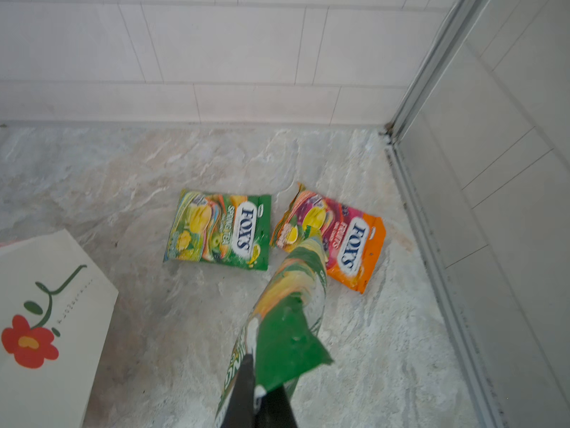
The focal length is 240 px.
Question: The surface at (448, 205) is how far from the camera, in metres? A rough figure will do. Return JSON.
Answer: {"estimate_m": 0.47}

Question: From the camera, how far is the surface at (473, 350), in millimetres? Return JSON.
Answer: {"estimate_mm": 396}

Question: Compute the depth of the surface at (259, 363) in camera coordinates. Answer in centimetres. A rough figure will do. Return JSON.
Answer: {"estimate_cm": 7}

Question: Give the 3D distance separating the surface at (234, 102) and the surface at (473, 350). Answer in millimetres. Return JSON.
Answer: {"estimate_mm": 604}

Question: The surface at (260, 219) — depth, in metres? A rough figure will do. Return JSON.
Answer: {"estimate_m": 0.40}

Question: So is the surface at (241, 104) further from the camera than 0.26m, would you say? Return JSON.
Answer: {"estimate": true}

